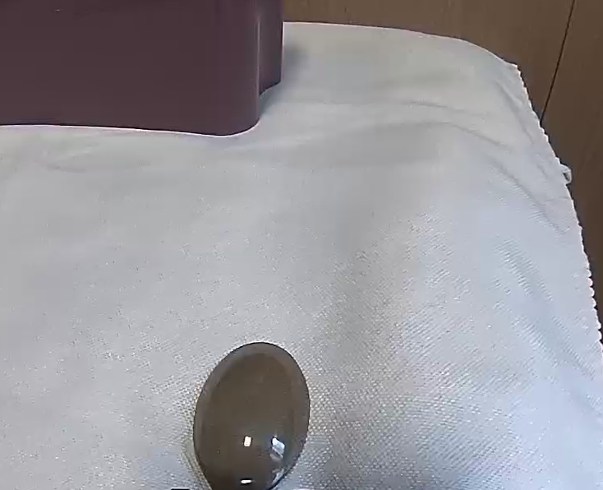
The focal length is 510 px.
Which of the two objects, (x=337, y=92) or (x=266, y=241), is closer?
(x=266, y=241)

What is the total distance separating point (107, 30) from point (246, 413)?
0.595 ft

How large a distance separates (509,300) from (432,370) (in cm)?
4.5

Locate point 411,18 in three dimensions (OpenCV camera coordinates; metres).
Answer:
(0.082, -0.170, 0.343)

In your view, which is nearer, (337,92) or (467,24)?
(337,92)

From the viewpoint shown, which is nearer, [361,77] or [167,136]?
[167,136]

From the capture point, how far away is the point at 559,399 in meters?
0.143

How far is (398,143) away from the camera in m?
0.244

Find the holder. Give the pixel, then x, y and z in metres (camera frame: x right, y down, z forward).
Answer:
[121, 45], at (-0.079, -0.097, 0.214)

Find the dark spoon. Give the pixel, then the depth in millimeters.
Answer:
(250, 419), 129 millimeters

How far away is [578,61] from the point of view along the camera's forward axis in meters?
0.332

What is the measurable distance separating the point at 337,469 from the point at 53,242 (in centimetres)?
15.5

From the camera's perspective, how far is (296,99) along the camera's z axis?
27.3cm

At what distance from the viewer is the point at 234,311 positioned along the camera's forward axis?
0.178 meters

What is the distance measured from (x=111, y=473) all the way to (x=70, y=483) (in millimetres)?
13

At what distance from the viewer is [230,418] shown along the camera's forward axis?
13.0 cm

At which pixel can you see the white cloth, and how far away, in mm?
[162, 242], 203 mm

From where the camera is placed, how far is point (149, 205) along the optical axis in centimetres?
21.8

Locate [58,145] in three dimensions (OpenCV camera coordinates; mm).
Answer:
(-128, -60, 252)

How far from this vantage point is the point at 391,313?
16.8 centimetres
